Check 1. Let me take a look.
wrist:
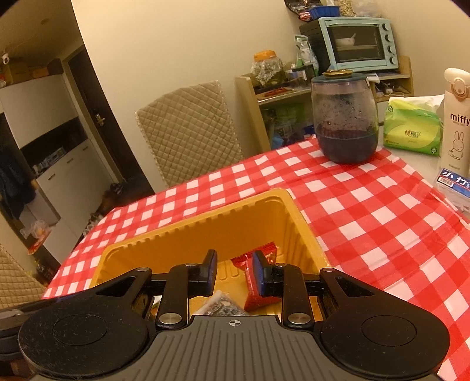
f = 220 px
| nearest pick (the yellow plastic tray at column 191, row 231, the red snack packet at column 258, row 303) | The red snack packet |
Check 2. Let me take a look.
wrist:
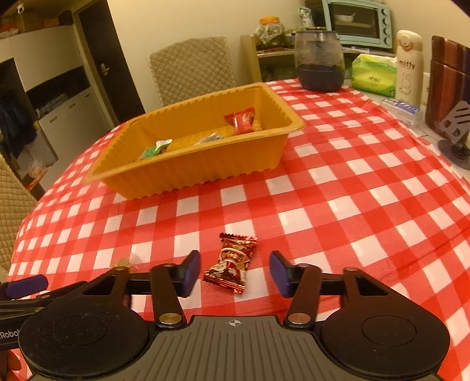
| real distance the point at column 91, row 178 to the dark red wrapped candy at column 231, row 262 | 0.197 m |
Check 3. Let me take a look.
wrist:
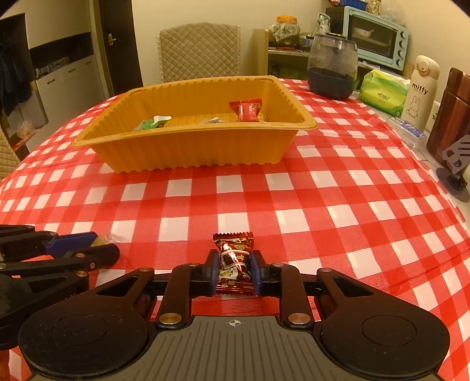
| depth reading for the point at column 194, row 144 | 0.221 m |
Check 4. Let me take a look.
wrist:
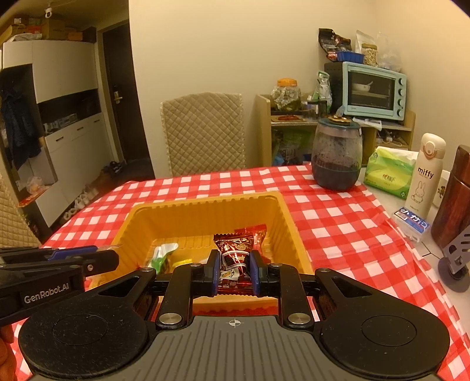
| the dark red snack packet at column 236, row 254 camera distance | 0.135 m |
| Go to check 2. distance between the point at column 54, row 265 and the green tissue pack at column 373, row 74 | 0.765 m |
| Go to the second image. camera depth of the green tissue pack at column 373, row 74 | 0.409 m |
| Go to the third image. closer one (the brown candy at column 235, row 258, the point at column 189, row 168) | The brown candy at column 235, row 258 |
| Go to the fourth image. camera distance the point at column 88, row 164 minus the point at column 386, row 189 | 1.799 m |
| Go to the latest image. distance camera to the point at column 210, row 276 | 0.094 m |
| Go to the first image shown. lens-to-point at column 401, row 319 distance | 0.046 m |
